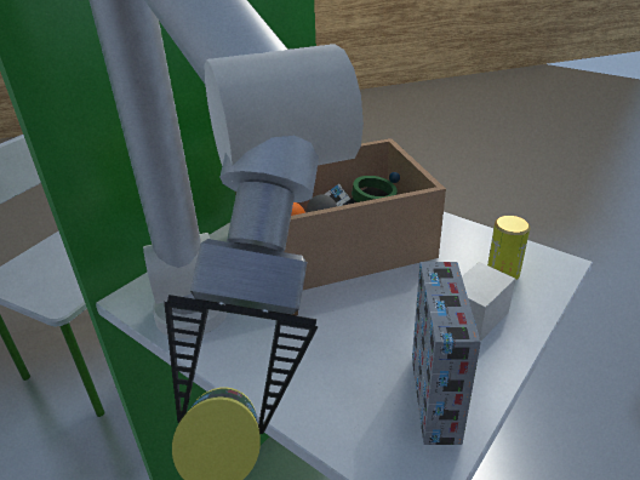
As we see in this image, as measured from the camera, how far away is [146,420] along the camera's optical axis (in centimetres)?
128.2

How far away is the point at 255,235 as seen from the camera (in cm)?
41.6

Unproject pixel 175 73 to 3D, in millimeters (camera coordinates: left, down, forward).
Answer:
(277, -319, 1013)

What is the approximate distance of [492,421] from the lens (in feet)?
2.604

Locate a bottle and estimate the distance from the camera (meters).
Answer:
(217, 440), 0.347 meters

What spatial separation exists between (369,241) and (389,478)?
0.450 meters

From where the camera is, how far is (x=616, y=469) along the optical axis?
1.632 meters

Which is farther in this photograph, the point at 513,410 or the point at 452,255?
the point at 513,410

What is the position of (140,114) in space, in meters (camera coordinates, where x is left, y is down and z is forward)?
(0.249, -0.174, 0.736)

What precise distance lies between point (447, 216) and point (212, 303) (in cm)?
93.5

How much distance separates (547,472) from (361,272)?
3.457 feet

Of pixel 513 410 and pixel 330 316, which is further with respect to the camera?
pixel 513 410

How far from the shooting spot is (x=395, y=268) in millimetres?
1105

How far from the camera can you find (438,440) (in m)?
0.760

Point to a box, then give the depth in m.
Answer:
(444, 353), 0.660 m

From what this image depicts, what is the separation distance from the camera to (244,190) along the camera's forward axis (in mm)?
429

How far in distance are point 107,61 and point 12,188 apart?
1325 millimetres

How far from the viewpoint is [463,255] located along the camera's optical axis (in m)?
1.134

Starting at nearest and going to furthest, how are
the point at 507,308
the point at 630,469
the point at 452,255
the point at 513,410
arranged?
1. the point at 507,308
2. the point at 452,255
3. the point at 630,469
4. the point at 513,410
